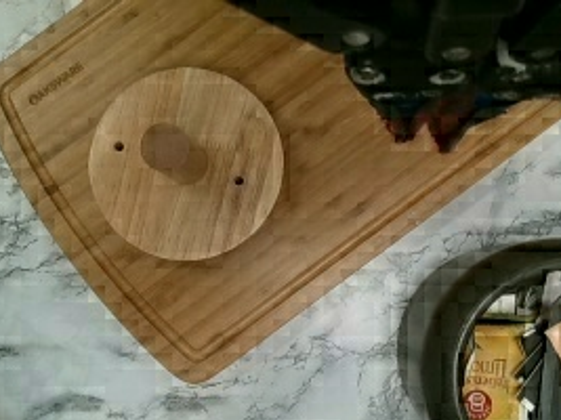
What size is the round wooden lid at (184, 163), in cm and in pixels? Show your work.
True size ≈ 14.1 cm
Edges: (118, 97), (253, 232)
Size in the image = √((253 - 118)² + (232 - 97)²) = 191 px
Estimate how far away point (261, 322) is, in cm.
49.4
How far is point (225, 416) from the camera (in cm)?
50.9
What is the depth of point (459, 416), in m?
0.37
